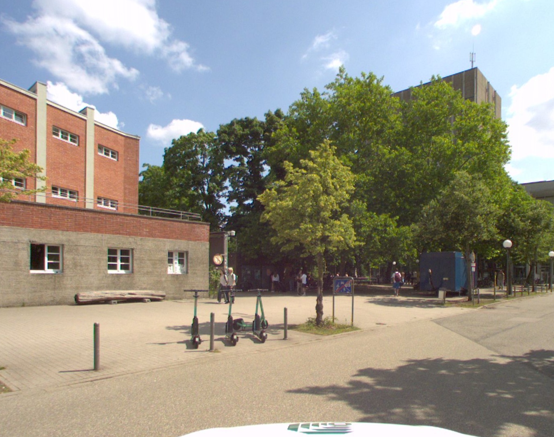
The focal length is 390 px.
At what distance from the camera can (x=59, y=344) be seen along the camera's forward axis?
28.8ft

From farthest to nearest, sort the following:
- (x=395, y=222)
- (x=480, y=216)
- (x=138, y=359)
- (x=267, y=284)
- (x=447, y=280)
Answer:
1. (x=267, y=284)
2. (x=395, y=222)
3. (x=447, y=280)
4. (x=480, y=216)
5. (x=138, y=359)

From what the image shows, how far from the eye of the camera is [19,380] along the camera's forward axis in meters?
6.05

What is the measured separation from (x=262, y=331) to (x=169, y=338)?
225cm

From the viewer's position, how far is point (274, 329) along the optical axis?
1135 cm

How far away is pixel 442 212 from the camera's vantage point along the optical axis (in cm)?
2223

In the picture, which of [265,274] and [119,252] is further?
[265,274]

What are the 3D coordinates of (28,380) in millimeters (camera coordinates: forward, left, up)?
(6182, 3795, -2485)

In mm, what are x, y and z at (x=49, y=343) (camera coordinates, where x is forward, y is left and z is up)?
(9014, 5033, -2799)

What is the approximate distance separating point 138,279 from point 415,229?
16193mm

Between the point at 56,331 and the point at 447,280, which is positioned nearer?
the point at 56,331

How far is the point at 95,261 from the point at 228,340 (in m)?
11.1

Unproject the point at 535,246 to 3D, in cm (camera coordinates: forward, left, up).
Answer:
(3399, -2385, -248)

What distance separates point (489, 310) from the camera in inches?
728

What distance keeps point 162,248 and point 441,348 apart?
1549cm

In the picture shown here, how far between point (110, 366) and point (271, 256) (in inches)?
983

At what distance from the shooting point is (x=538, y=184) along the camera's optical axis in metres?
70.4

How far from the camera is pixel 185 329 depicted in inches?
442

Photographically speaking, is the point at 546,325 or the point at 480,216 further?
the point at 480,216

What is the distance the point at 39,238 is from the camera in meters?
16.7

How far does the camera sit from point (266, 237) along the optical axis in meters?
35.3

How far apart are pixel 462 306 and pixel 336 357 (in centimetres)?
1512

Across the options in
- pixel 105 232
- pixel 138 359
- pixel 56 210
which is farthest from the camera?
pixel 105 232
